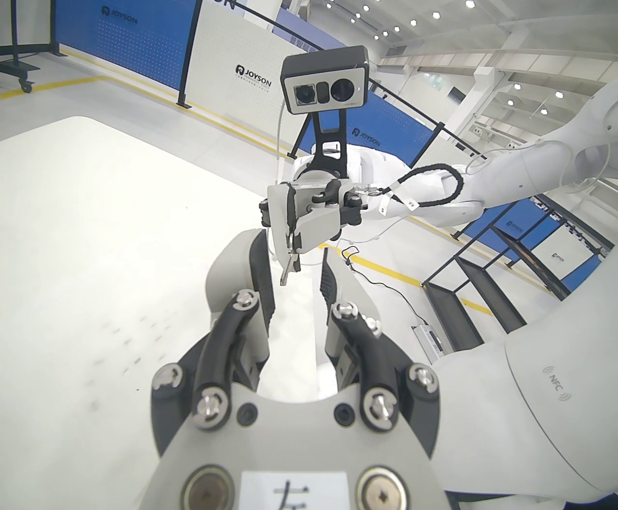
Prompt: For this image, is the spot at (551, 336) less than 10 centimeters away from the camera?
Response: No.

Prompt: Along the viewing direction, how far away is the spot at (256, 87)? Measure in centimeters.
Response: 255.1

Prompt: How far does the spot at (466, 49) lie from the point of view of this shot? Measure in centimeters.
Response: 443.7

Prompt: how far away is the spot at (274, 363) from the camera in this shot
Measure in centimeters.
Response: 31.4

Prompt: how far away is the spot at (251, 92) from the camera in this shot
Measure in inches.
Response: 101.6

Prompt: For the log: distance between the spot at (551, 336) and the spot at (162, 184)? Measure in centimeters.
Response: 66.9

